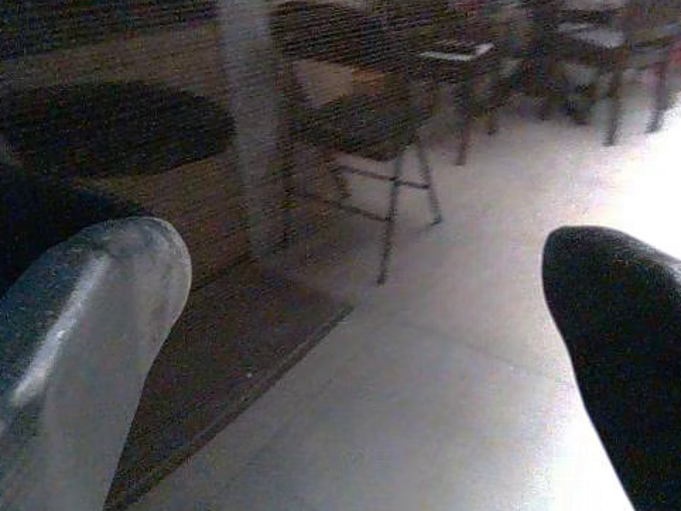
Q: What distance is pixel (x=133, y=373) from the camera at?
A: Roughly 80 mm
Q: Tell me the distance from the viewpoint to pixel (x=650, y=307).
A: Roughly 75 mm
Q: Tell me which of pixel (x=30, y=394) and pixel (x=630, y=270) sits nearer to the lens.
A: Pixel (x=30, y=394)
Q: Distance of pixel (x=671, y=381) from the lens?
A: Roughly 68 mm
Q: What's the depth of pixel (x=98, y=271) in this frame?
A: Roughly 71 mm
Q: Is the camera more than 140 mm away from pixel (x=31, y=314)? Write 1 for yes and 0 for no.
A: 0
